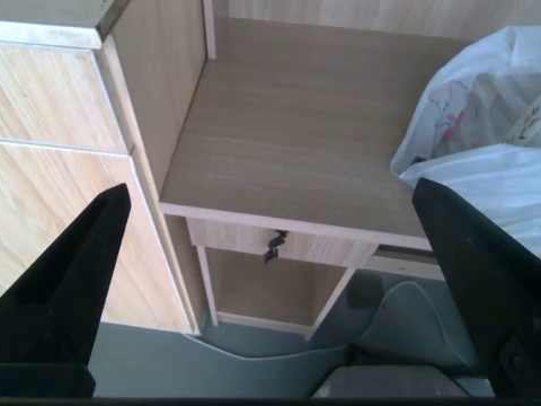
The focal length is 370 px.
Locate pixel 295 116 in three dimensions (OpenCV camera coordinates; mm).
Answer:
(40, -139, 622)

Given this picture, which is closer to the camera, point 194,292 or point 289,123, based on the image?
point 289,123

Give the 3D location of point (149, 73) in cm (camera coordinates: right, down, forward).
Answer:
(-13.5, -14.4, 41.1)

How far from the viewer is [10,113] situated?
36.7cm

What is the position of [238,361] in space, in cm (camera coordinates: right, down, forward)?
(-9.3, 45.8, 107.0)

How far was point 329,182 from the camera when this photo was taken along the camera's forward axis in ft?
1.81

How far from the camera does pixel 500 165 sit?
443mm

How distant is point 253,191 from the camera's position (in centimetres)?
53.0

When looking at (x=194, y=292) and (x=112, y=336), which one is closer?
(x=194, y=292)

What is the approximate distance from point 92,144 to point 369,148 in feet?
1.31

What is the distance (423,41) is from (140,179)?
2.088 feet

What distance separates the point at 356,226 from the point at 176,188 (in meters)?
0.25

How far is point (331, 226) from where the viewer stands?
1.669 feet

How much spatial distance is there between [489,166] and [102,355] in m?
1.07

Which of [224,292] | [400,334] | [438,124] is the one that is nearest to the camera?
[438,124]

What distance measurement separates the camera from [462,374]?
1098 millimetres

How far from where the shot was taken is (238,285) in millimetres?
1062

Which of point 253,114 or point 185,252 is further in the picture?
point 185,252

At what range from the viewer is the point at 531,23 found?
74.9 cm

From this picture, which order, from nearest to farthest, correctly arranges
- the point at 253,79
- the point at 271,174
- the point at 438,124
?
the point at 271,174 < the point at 438,124 < the point at 253,79

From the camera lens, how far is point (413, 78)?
27.81 inches

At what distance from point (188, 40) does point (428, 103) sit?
37.7cm

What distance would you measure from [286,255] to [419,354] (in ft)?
2.39
